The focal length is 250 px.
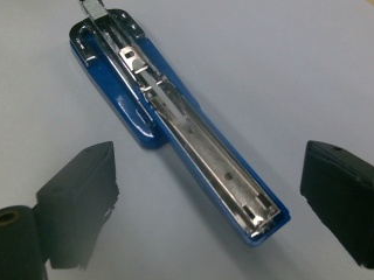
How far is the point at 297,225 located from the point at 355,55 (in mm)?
147

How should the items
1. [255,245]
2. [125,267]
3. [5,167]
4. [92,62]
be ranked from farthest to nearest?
[92,62] → [5,167] → [125,267] → [255,245]

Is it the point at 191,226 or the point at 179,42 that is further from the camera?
the point at 179,42

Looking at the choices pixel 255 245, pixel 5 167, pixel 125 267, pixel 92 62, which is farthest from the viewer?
pixel 92 62

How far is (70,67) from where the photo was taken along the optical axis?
208mm

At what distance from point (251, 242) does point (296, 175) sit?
65 mm

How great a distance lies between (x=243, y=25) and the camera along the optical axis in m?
0.223

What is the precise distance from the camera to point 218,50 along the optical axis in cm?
21.0

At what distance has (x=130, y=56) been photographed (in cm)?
16.9

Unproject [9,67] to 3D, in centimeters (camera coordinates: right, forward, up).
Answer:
(-14.9, 21.1, 6.1)

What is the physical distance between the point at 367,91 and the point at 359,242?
155mm

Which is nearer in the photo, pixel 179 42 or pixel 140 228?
pixel 140 228

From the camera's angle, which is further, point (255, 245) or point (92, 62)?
point (92, 62)

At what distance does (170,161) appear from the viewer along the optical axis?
0.542 feet

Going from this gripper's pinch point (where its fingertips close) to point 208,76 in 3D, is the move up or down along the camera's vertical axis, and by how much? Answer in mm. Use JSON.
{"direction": "up", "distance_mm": 56}

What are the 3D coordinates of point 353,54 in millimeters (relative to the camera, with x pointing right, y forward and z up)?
(132, 201, 68)

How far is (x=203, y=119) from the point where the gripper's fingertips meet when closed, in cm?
3.3

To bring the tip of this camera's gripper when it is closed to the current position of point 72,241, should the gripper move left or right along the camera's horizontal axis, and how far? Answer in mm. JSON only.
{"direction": "left", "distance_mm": 37}

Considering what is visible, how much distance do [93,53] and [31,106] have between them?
63 millimetres

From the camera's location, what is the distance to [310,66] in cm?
19.8

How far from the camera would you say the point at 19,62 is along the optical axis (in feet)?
0.698

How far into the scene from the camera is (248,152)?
0.166 m

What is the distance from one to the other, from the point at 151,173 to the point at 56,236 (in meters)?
0.100

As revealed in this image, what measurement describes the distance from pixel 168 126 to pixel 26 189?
0.334 ft

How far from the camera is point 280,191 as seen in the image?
153mm

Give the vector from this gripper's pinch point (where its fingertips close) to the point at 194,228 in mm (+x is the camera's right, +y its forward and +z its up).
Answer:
(-4, 33, -44)

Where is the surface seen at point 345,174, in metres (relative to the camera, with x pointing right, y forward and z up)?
(0.046, 0.074, -0.010)
